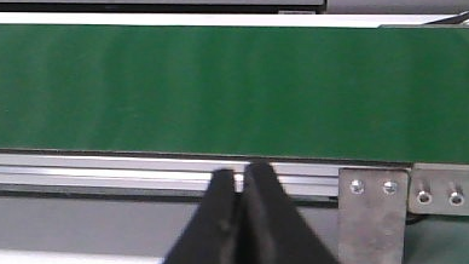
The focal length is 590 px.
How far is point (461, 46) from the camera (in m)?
0.391
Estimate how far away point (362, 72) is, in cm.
36.7
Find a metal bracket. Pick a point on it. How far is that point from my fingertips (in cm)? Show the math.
Where the fingertips would meet: at (252, 212), depth ≈ 11.7 cm
Metal bracket: at (374, 193), depth ≈ 29.3 cm
Ahead = object depth - fingertip depth = 29.3 - 11.7 = 17.6 cm
Right of the fingertips ≈ 6.5 cm
Down from the fingertips ≈ 3.9 cm
Total distance = √(ahead² + right² + down²) = √(17.6² + 6.5² + 3.9²) = 19.2 cm
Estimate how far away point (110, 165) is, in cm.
30.6
